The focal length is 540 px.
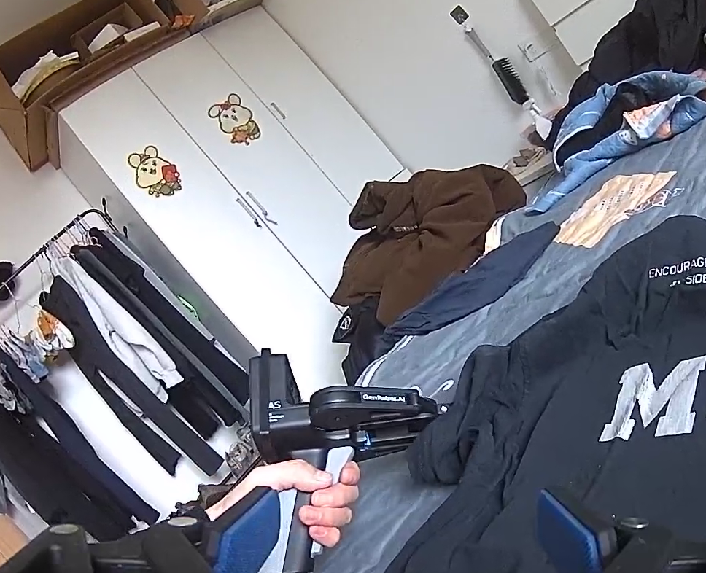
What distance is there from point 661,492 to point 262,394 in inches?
11.54

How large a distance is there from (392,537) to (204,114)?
2.195 metres

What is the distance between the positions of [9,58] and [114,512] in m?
1.920

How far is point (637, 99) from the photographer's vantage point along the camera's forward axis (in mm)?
947

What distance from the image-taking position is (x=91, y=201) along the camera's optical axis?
7.736 feet

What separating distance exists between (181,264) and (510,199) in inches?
52.41

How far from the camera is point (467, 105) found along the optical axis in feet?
7.157

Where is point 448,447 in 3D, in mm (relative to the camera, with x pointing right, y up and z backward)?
(80, -134, -436)

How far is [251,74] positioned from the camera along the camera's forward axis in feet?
7.919

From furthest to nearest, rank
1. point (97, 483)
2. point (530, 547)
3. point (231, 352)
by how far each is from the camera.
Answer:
1. point (231, 352)
2. point (97, 483)
3. point (530, 547)

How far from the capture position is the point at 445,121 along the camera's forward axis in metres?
2.319

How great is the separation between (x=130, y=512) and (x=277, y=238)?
126.1 cm

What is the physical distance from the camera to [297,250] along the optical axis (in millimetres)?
2295

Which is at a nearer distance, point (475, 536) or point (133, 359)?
point (475, 536)

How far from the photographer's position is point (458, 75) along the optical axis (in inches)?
83.42

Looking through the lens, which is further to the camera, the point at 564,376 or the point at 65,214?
the point at 65,214

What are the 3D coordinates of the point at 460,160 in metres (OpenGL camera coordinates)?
(0.472, 0.579, -2.383)

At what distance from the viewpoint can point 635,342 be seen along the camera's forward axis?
1.274ft

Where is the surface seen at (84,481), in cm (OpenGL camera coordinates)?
(-106.5, -71.0, -183.1)

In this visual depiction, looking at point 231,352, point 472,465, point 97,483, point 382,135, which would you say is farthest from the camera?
point 382,135

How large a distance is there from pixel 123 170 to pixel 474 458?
2.026 m

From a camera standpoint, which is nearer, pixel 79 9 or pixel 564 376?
pixel 564 376

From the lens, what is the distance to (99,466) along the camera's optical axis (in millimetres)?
1861
